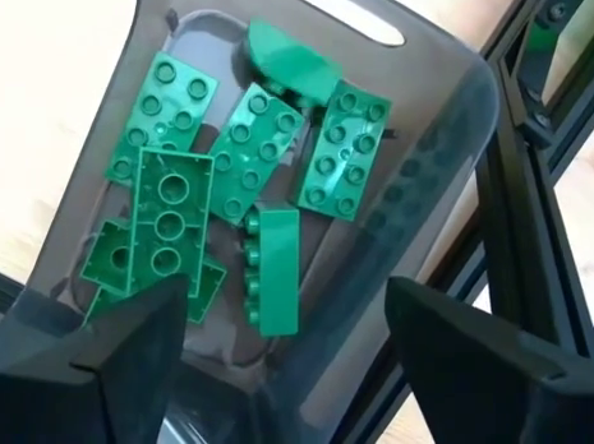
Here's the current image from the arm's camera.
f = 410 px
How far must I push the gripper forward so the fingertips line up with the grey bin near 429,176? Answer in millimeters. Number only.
109
